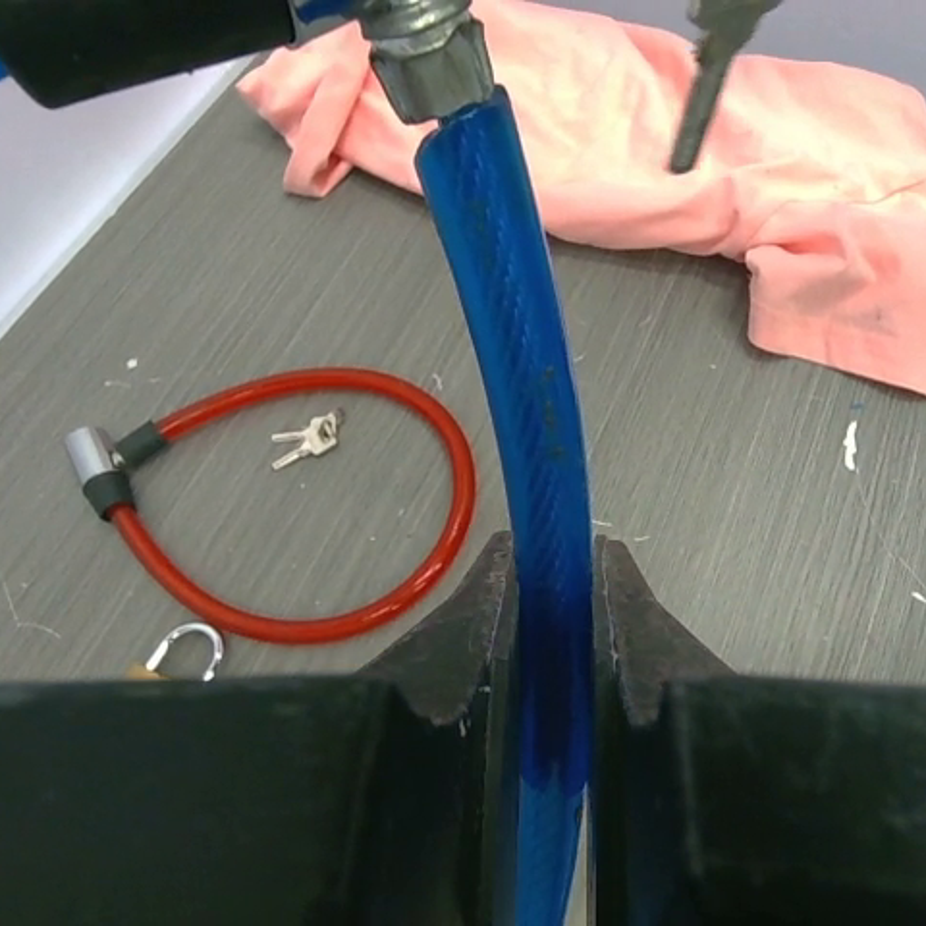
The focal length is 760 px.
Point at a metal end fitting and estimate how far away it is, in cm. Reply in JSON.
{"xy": [431, 53], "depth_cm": 7.5}
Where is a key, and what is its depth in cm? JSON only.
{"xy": [319, 438], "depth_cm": 45.5}
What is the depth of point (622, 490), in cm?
42.7
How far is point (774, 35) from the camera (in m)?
0.590
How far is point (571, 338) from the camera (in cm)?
47.7
